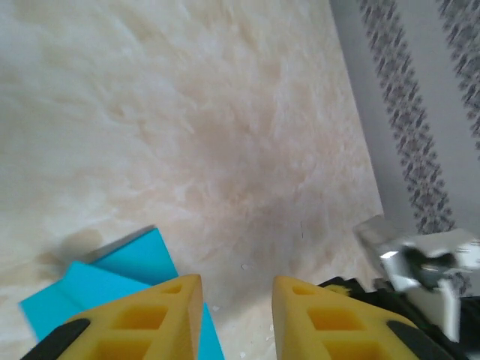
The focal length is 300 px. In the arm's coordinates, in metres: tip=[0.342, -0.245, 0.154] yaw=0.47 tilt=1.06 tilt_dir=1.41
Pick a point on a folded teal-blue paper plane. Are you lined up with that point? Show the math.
Folded teal-blue paper plane: pixel (112, 281)
Going straight down, the gripper lands at: (85, 284)
Gap right in the picture: about 0.013 m
Gap up in the picture: about 0.002 m
Picture right, in the arm's axes = (cos(yaw), sin(yaw)) = (cos(0.47), sin(0.47)) = (0.892, 0.453)
Picture up, in the arm's axes = (-sin(yaw), cos(yaw)) = (-0.453, 0.892)
Move = gap right * picture right + gap up * picture up = 0.013 * (0.892, 0.453) + 0.002 * (-0.453, 0.892) = (0.011, 0.008) m
Target = tip + move = (0.342, -0.245) + (0.011, 0.008) = (0.353, -0.237) m
Length of the move = sqrt(0.011^2 + 0.008^2) = 0.014 m
Lined up (within 0.02 m)? 0.014 < 0.02, so yes
